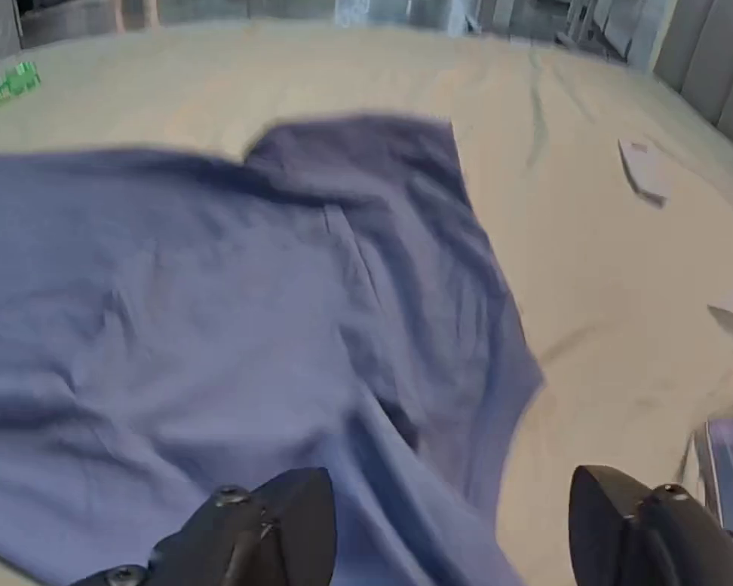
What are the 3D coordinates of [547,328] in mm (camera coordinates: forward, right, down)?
(285, 128, 26)

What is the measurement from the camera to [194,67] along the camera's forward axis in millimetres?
637

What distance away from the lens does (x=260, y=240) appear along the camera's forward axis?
32.7 cm

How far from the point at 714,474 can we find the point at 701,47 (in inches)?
33.74

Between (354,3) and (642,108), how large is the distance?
3.584 meters

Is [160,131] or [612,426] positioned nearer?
[612,426]

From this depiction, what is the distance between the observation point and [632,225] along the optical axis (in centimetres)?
36.8

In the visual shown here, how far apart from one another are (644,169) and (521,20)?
149.89 inches

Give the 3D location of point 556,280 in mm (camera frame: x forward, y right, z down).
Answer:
(317, 151, -10)

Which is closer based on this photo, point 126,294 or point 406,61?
point 126,294

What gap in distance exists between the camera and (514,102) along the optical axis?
1.821ft

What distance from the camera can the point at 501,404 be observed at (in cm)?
23.9

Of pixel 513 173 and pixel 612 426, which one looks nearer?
pixel 612 426

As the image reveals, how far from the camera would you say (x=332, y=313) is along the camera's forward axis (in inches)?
10.98

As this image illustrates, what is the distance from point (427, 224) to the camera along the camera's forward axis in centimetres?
33.0

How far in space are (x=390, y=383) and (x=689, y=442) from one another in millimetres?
206

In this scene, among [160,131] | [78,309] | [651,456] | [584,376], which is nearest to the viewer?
[651,456]

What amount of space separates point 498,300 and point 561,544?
6.39 inches

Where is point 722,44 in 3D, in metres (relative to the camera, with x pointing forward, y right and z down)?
(0.513, 0.638, -0.482)

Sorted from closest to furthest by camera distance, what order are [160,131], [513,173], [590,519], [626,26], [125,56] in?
[590,519]
[513,173]
[160,131]
[125,56]
[626,26]

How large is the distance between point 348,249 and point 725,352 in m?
0.319

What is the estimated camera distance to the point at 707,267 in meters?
0.330

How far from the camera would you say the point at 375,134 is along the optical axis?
1.242ft
